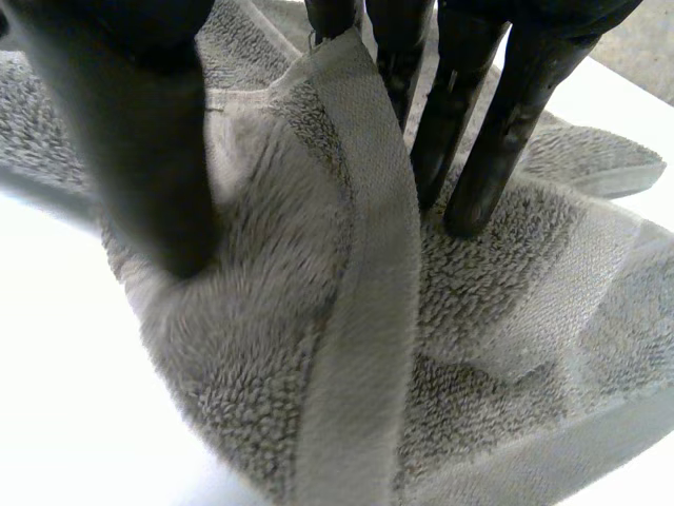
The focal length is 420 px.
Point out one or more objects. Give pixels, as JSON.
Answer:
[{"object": "towel", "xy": [254, 369]}]

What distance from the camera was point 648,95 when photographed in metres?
0.571

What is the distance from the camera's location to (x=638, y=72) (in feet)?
1.977
